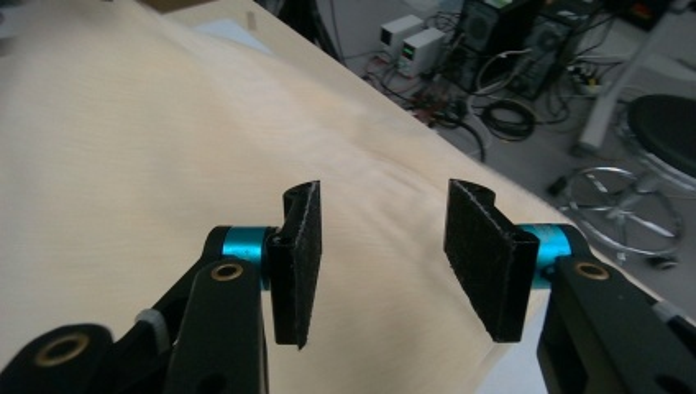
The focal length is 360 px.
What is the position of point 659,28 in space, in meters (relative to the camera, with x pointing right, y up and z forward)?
(1.136, 0.612, 1.295)

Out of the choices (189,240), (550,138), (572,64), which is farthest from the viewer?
(572,64)

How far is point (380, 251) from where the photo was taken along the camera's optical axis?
12.25 inches

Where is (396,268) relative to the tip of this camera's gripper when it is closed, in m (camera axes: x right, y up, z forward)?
(0.033, -0.054, 0.190)

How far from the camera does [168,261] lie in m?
0.295

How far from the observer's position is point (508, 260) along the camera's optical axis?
7.4cm

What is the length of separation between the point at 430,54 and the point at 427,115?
0.351m

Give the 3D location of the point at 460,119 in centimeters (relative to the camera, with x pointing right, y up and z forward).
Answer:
(46.7, 32.1, 147.4)

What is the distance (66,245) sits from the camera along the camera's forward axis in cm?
29.9

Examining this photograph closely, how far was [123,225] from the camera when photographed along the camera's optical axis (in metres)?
0.314

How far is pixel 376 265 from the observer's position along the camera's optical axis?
0.303 meters

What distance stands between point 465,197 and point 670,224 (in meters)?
1.395

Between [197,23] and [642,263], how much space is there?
1.340m

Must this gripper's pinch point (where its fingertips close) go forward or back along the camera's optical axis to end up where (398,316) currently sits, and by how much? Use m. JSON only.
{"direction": "forward", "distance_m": 0.165}

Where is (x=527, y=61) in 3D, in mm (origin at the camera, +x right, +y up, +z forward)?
(779, 584, 1533)

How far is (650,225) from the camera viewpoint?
1047 millimetres

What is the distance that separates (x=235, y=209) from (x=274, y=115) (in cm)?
13.9

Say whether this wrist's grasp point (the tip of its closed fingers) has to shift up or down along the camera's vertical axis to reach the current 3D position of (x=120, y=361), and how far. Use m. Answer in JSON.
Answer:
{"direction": "down", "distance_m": 0.018}

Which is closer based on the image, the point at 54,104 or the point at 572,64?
the point at 54,104

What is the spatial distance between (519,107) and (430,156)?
1.354 metres

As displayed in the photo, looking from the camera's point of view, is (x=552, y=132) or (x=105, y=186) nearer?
(x=105, y=186)

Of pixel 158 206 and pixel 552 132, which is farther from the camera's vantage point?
pixel 552 132

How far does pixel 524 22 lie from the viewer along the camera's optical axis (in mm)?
1477

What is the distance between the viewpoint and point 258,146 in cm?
38.4

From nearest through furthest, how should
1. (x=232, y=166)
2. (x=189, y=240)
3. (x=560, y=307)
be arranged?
(x=560, y=307) < (x=189, y=240) < (x=232, y=166)

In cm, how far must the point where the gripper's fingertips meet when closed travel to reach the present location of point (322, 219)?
21.9

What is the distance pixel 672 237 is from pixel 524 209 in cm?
102.3
